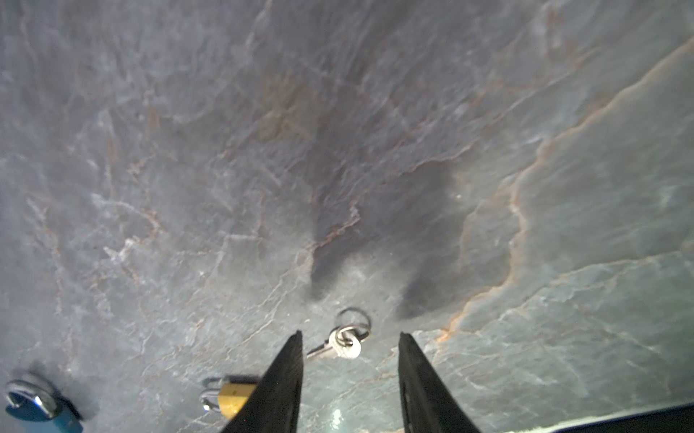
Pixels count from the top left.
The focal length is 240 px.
What is the depth separation between the point at 553,116 and the key at 340,346, the farther of the two (metres)? Number only.
0.051
How far do you reckon the table at 338,150 is from the key at 340,346 (metres)? Number only.
0.089
what is distance of the table at 338,150 to the camera
(in metres) Number only.
0.076
Let me know the depth of the point at 458,68. (in metres) Number only.
0.064
What is the direct line distance between the point at 525,278 and the point at 458,68 (metres)? Number only.
0.073
Which one is more in the foreground, the point at 276,75 or the point at 525,278?
point at 276,75
Checking: how far is the point at 547,239 from my camera right now (metres)? Number only.
0.082
